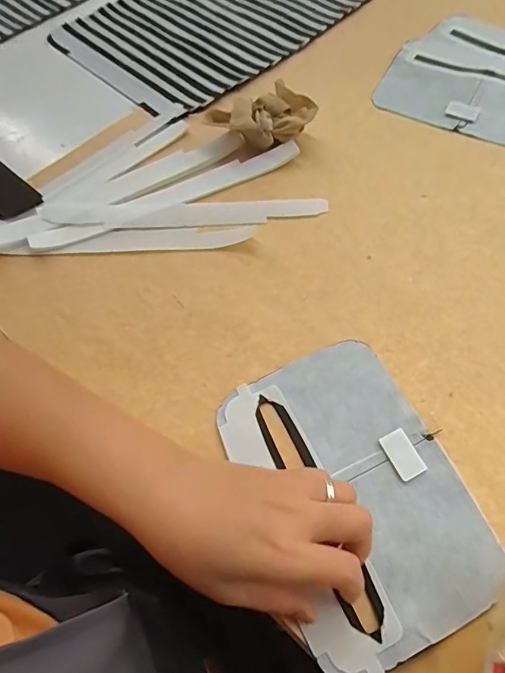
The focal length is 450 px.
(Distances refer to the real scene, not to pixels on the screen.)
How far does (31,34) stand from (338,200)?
481 mm

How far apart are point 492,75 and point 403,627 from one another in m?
0.526

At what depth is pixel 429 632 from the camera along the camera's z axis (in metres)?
0.246

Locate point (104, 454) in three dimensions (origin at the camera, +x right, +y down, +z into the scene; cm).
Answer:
(-8.2, 6.7, 26.4)

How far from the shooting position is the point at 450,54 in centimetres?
49.3

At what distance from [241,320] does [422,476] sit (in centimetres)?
17.9

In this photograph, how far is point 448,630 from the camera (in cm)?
24.7

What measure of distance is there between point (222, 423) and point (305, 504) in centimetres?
10.4

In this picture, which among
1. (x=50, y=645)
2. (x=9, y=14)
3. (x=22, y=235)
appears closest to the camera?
(x=50, y=645)

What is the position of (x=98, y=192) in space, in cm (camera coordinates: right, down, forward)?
(-14.2, -13.5, 45.0)

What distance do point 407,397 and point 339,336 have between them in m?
0.070

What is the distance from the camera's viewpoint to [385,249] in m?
0.390

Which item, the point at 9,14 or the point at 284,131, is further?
the point at 9,14

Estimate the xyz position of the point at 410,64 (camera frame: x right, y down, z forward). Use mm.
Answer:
(176, -301, 492)

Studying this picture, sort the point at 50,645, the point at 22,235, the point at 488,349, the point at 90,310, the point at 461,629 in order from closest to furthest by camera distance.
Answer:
the point at 50,645 → the point at 461,629 → the point at 488,349 → the point at 90,310 → the point at 22,235

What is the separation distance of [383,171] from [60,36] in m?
0.450

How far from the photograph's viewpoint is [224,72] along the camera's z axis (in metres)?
0.570

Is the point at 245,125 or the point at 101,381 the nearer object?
the point at 101,381

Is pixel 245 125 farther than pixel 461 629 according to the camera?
Yes

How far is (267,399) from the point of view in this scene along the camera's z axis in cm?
33.2

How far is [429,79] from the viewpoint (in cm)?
47.3

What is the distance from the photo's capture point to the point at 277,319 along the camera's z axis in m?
0.365

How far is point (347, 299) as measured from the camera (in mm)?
369
